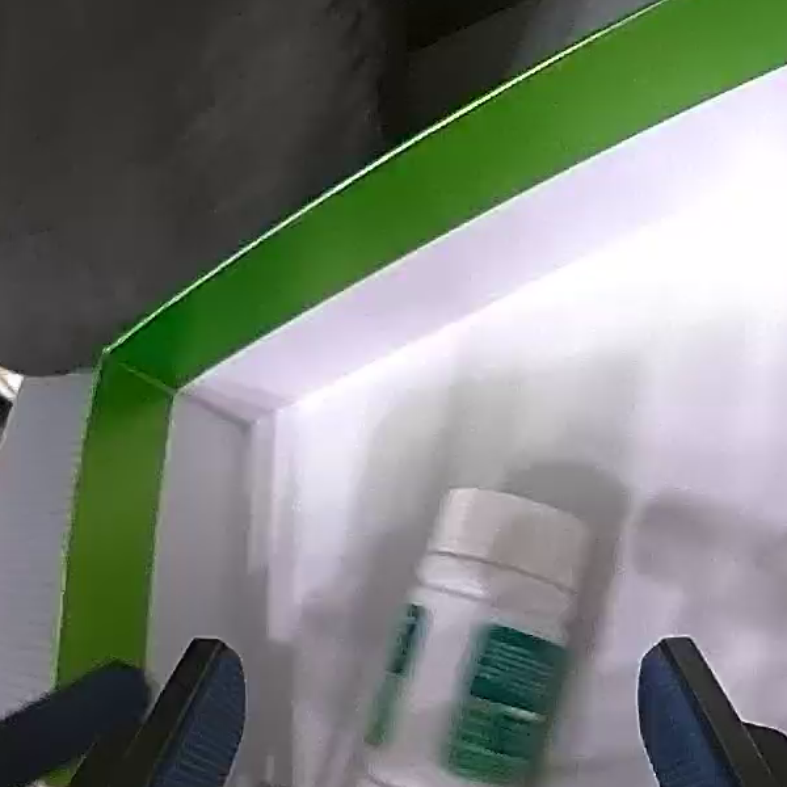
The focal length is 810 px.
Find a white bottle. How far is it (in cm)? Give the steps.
Position in the image: (474, 673)
Endpoints: (394, 640), (560, 689)
Apparent span = √((560 − 394)² + (689 − 640)²) = 173 px
Real span ≈ 3.9 cm
Distance from the camera = focal length × real span ÷ apparent span = 810 × 3.9 ÷ 173 = 18.3 cm
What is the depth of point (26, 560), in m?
0.387
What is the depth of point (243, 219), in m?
0.231
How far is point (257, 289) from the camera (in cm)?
23.9
